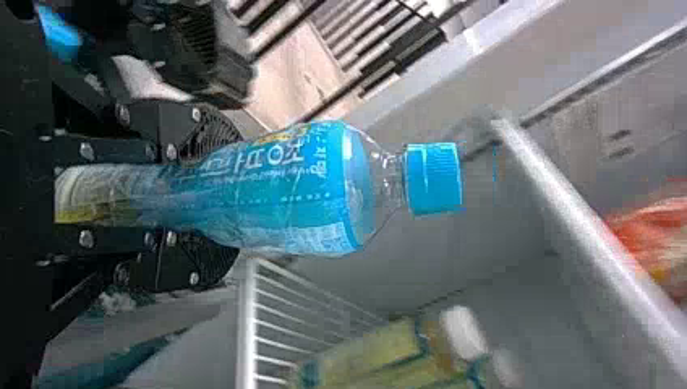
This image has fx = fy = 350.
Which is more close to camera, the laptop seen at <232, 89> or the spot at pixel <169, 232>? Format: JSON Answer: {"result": null}
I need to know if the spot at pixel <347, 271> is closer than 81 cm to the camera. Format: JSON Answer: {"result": true}
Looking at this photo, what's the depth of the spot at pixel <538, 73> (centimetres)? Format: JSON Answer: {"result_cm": 28}
